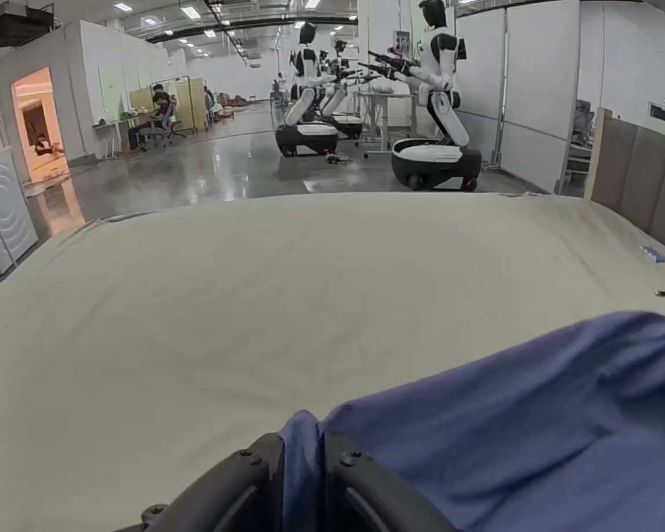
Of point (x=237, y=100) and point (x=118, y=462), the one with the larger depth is point (x=237, y=100).
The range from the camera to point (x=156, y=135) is 5.76 m.
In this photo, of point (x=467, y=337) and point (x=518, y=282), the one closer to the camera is point (x=467, y=337).
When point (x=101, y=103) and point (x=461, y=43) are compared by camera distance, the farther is point (x=101, y=103).
